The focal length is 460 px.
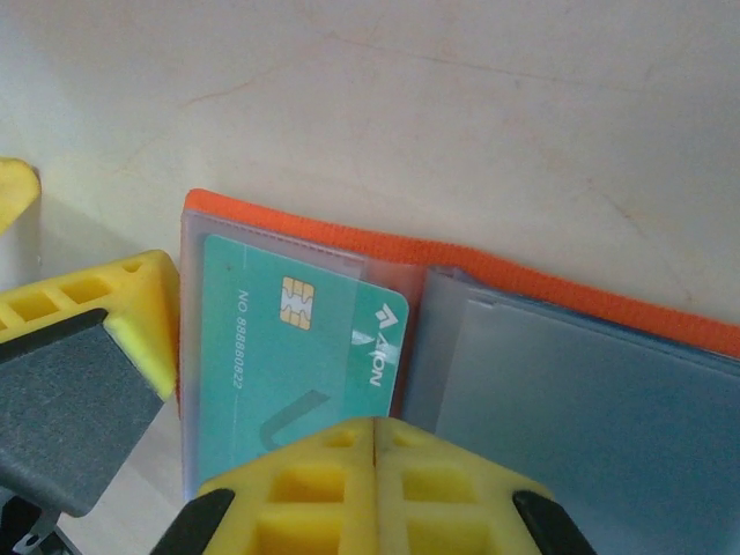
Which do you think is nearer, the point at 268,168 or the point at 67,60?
the point at 268,168

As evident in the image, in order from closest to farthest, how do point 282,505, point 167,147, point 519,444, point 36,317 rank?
point 282,505, point 519,444, point 36,317, point 167,147

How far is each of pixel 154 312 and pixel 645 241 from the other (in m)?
0.12

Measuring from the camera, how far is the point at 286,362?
0.365ft

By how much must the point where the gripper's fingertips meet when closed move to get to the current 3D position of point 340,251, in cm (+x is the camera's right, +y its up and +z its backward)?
(-0.7, 3.9, -0.5)

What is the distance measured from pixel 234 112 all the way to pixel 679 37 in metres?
0.10

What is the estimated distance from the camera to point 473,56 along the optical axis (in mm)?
85

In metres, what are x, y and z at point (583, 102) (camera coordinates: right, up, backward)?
(0.037, 0.030, -0.078)

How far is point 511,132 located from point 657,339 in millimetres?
44

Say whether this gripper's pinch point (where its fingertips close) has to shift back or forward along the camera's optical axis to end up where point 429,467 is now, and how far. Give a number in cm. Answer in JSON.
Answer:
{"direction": "back", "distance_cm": 2.2}

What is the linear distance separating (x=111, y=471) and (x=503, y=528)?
0.351 feet

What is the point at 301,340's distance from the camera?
0.352 ft

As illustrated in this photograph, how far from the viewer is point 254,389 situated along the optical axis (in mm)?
119

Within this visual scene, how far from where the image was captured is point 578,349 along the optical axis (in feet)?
0.25

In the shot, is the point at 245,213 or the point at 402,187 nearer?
the point at 402,187

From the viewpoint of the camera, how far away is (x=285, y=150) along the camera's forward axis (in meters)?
0.11

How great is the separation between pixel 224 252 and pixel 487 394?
7.2 centimetres

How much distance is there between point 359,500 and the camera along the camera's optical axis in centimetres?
6.2

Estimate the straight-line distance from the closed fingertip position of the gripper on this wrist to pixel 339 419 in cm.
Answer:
1.5

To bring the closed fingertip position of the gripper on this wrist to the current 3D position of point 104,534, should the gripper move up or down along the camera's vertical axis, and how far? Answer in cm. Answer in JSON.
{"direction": "down", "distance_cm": 9.6}

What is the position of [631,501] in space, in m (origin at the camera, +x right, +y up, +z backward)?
(0.045, -0.038, -0.077)

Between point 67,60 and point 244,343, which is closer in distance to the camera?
point 244,343

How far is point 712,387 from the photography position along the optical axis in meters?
0.07

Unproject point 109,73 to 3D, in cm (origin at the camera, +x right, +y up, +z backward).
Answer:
(-8.3, 6.6, -14.5)

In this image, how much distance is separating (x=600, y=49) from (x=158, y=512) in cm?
22.1

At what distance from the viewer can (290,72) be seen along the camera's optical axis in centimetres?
10.8

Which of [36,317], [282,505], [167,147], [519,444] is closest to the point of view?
[282,505]
